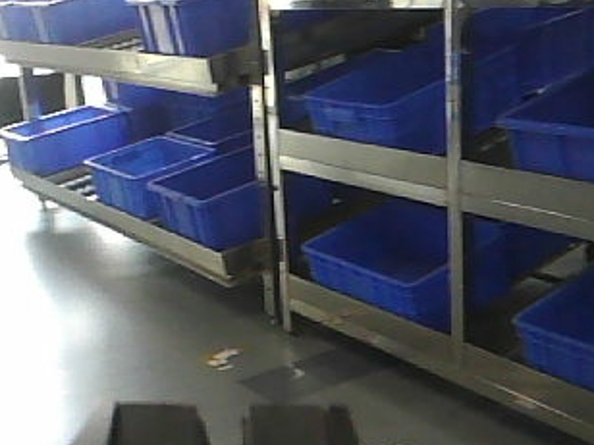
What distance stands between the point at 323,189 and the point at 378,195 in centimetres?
18.6

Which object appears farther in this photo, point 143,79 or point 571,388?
point 143,79

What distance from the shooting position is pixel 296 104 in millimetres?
2425

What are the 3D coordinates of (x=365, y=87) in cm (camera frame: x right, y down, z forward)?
(16.5, -33.0, 237.8)

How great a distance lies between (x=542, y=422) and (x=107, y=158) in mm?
1782

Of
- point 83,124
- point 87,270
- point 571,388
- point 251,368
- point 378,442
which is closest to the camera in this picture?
point 571,388

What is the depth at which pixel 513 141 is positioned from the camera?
5.908 ft

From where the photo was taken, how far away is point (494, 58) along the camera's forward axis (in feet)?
7.267

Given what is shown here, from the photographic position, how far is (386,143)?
211.6cm

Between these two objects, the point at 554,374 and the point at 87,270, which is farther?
the point at 87,270

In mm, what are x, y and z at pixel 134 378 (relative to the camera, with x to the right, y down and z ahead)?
(-406, 392, 2351)

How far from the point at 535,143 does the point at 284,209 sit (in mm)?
864

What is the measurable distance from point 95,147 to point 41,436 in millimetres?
1946

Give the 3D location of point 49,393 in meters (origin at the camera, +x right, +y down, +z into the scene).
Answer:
(-0.609, 0.424, 2.296)

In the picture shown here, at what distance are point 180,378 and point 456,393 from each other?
0.658m

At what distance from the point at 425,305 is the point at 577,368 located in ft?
1.342

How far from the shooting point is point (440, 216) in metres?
2.435

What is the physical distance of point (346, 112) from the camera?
217.3 cm

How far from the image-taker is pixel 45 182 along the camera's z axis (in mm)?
3630

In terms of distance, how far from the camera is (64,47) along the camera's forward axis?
3245mm

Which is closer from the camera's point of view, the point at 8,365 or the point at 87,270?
the point at 8,365

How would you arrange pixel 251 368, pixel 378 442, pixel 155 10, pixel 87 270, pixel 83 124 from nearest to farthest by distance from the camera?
1. pixel 378 442
2. pixel 251 368
3. pixel 155 10
4. pixel 87 270
5. pixel 83 124

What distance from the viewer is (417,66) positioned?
245.7cm
